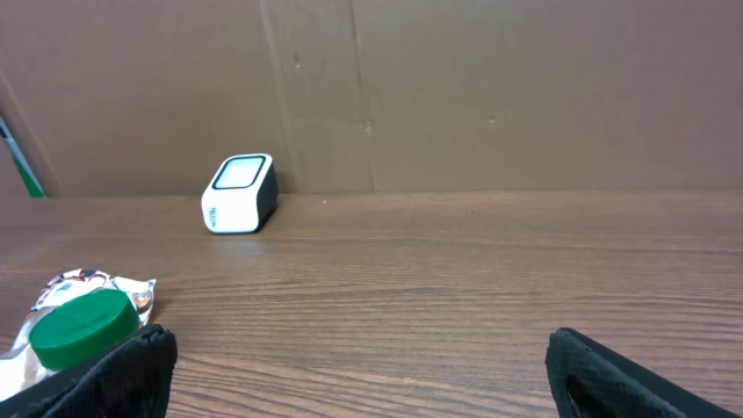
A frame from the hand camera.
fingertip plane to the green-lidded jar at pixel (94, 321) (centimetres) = 14.8
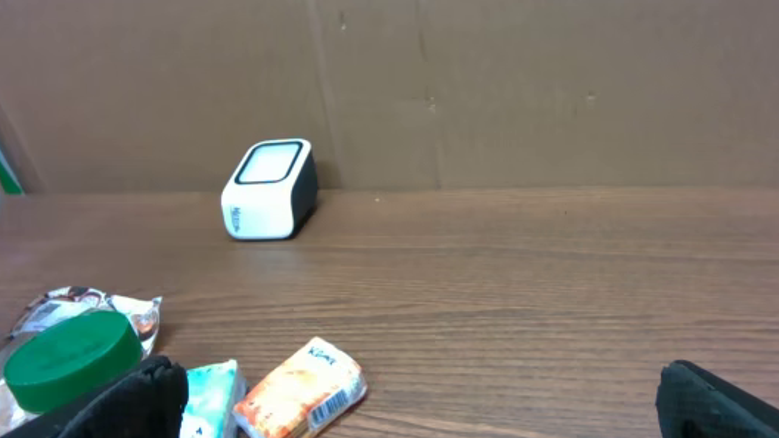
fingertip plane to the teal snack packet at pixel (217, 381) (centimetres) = 17.3
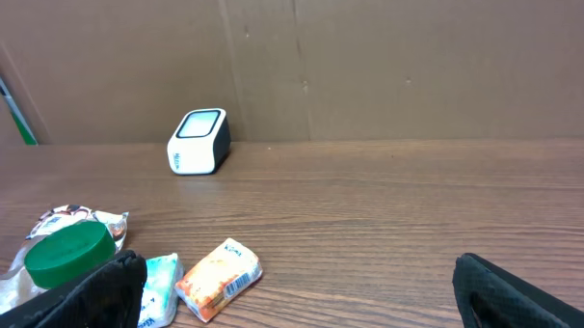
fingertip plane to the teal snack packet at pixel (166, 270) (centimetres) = 16.8
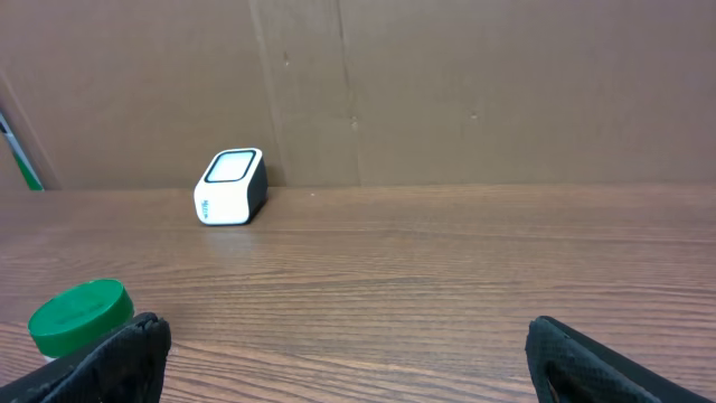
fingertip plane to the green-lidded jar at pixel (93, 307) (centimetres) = 15.1
